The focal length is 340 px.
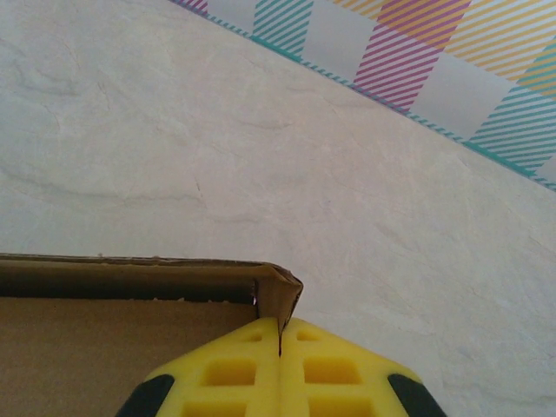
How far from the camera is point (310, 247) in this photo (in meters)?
0.314

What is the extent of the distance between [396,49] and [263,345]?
0.446 metres

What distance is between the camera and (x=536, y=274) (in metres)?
0.332

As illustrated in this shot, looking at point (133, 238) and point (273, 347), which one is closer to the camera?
point (273, 347)

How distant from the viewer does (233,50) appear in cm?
47.5

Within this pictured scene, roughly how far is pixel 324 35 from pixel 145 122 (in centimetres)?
26.8

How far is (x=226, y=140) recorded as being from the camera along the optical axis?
0.376 metres

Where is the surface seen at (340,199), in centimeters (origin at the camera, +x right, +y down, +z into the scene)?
(6.8, -1.1, 35.1)

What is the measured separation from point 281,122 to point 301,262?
0.599ft

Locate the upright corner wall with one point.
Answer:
[280, 300]

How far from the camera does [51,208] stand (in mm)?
299

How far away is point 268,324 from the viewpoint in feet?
0.282

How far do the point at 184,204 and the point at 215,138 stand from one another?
0.305ft

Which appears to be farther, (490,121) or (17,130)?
(490,121)

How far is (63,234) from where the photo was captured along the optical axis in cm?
28.7

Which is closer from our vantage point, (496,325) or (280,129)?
(496,325)

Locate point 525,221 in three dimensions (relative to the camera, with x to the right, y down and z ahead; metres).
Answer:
(0.274, 0.013, 0.369)

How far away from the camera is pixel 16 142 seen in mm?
334
